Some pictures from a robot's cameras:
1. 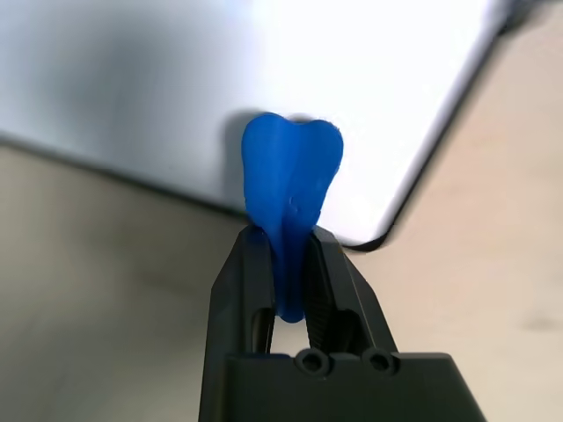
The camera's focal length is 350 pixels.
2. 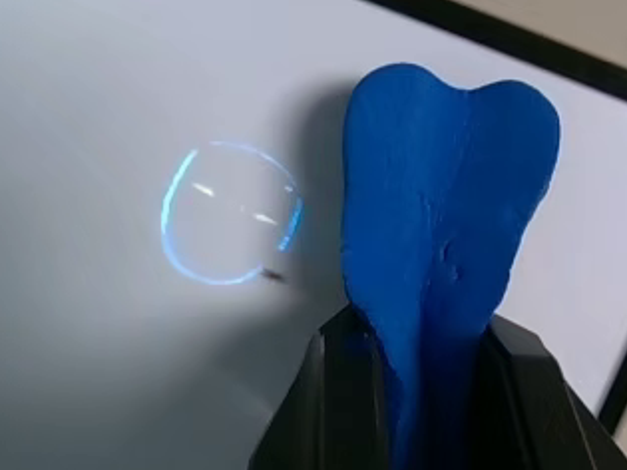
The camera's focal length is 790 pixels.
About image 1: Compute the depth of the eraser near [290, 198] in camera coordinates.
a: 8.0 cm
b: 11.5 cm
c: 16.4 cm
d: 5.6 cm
b
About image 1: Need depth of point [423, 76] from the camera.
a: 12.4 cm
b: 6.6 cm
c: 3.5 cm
a
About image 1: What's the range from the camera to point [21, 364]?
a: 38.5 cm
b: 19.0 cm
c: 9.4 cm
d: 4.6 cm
b
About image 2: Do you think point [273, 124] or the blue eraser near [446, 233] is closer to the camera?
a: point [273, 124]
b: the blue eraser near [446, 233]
b
